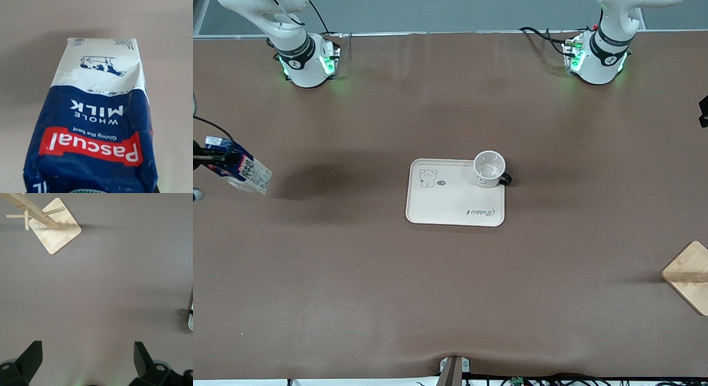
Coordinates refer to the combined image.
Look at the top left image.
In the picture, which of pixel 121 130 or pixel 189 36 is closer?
pixel 121 130

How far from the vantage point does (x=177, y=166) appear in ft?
1.849

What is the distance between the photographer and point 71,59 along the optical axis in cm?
21.7

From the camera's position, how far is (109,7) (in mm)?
369

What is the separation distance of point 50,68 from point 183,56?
0.230 m

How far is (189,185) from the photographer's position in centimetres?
60.4

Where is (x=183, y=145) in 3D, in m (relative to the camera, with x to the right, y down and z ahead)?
(0.193, 0.109, 0.528)

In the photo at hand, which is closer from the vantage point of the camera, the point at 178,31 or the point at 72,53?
the point at 72,53

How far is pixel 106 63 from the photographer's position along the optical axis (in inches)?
8.18

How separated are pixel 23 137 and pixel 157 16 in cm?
34.3

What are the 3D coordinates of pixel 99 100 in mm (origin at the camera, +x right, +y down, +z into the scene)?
(2, 3, 166)

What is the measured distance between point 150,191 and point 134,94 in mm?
74

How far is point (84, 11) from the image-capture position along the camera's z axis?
0.371m

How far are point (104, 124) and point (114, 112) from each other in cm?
1.4

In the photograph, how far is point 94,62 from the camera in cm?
20.9

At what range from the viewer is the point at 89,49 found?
9.37 inches

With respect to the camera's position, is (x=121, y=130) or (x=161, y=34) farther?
(x=161, y=34)
